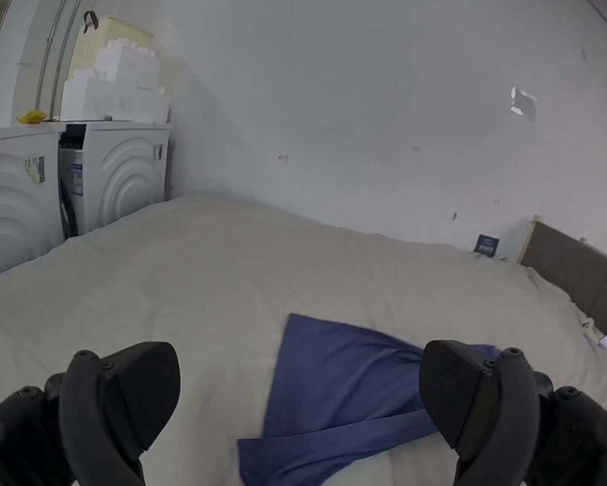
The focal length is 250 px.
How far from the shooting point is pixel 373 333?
484 mm

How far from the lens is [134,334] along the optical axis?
34.9 centimetres

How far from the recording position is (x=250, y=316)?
0.482 meters

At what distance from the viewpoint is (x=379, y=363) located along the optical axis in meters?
0.414

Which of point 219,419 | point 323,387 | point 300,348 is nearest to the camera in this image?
point 219,419

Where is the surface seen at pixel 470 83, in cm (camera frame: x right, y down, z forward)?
(90.4, -83.6, 94.6)

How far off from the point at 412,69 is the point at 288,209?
986 millimetres

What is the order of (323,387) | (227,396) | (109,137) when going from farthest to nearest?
(109,137), (323,387), (227,396)

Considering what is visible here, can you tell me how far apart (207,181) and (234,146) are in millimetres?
247

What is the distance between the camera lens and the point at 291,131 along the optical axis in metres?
1.138

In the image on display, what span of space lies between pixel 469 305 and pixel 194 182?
4.577 feet

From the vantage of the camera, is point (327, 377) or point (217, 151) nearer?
point (327, 377)

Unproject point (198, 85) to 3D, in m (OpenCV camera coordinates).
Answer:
(-0.563, -0.831, 1.072)

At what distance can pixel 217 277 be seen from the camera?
571 mm

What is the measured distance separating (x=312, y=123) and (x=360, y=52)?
0.446 meters

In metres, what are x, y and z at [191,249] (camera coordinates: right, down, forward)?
(-0.316, 0.021, 0.658)

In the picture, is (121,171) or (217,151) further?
(217,151)

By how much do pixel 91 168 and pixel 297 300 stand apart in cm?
80.7

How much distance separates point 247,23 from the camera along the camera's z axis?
3.045ft

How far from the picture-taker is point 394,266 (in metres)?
0.861

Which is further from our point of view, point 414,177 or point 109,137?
point 414,177

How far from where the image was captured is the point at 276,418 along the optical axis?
0.968 feet

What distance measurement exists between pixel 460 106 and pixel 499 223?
28.68 inches
